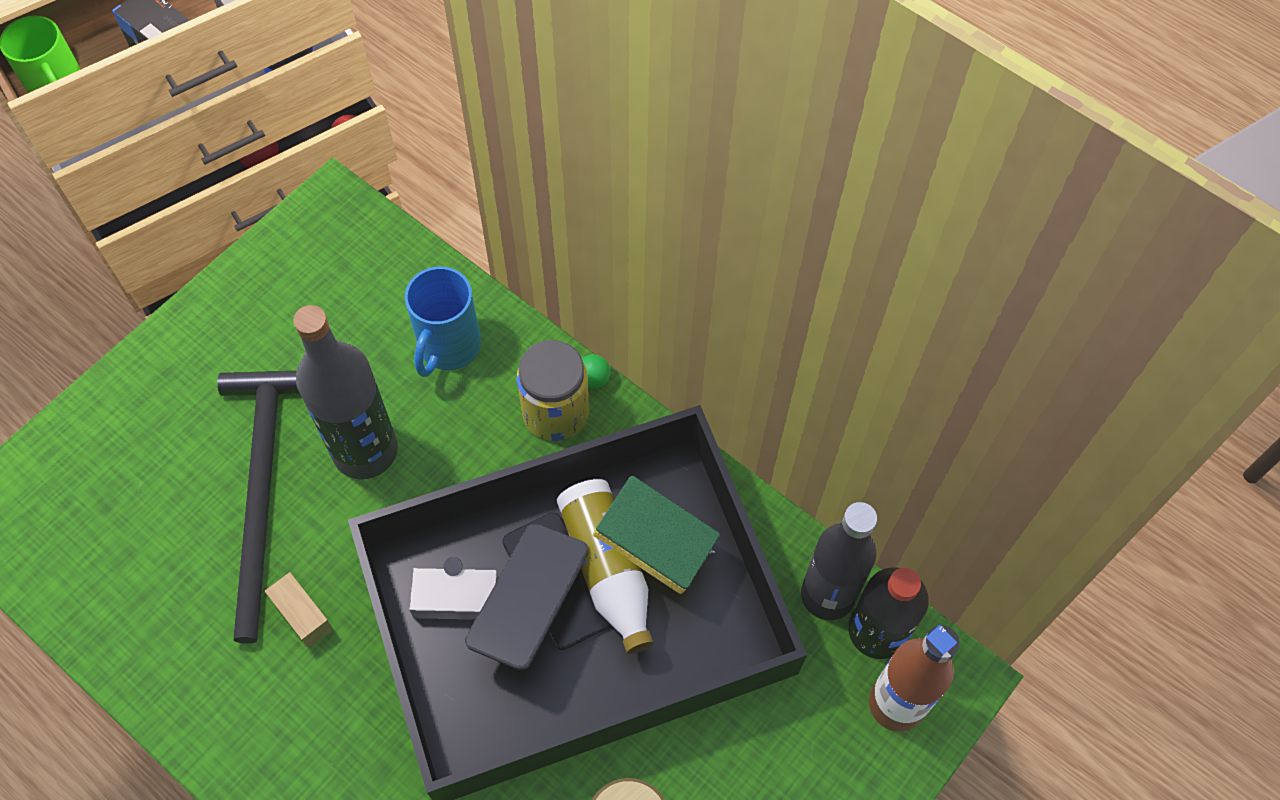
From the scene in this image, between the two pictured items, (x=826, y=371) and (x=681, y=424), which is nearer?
(x=681, y=424)

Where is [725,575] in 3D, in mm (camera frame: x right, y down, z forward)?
(94, 192, 1493)

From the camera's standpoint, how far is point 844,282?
1583 millimetres

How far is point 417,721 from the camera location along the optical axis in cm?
138.3

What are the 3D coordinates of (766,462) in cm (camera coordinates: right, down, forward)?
(19.7, 9.8, 212.6)

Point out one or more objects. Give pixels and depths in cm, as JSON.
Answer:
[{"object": "mug", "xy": [437, 304], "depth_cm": 160.4}, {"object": "ball", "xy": [596, 371], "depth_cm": 156.4}]

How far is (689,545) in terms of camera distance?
144.0 cm

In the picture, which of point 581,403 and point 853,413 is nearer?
point 581,403

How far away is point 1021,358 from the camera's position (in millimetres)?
1452

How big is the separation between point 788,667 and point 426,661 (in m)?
0.383

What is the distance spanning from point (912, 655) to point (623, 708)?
0.322 m

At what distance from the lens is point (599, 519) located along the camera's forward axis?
1.454m

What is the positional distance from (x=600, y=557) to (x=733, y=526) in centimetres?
15.8

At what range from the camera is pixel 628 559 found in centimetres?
144.1

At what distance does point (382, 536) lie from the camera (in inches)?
58.67

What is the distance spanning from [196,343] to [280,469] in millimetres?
201

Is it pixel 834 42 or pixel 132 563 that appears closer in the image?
pixel 834 42

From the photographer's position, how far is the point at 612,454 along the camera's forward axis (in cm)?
151.7
